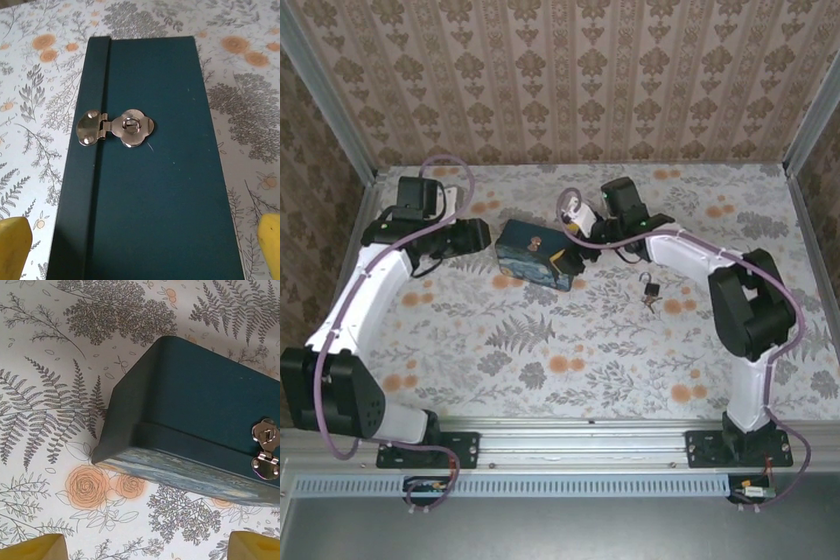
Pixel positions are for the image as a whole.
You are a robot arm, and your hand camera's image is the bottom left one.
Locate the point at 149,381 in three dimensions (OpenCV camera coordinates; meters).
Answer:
(0.006, -0.023, 0.189)

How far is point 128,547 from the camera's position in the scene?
28.1 cm

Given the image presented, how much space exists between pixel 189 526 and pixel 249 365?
7.99 inches

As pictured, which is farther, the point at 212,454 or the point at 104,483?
the point at 104,483

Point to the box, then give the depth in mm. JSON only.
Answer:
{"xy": [227, 425], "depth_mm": 191}

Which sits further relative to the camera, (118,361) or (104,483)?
(118,361)

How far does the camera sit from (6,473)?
258mm

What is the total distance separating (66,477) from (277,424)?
18.0cm

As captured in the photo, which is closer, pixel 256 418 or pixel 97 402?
pixel 256 418

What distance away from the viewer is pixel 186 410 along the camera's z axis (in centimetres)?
18.4

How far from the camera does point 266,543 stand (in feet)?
0.260

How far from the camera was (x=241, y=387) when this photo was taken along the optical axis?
7.97 inches

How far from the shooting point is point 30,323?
289mm

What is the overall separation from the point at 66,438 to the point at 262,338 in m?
0.273

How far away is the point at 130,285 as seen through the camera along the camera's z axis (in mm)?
334

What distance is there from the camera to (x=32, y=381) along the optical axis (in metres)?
0.280

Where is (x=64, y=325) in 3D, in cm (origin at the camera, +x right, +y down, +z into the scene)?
(-7.3, -9.1, 30.0)

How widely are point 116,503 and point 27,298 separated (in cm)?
21.1
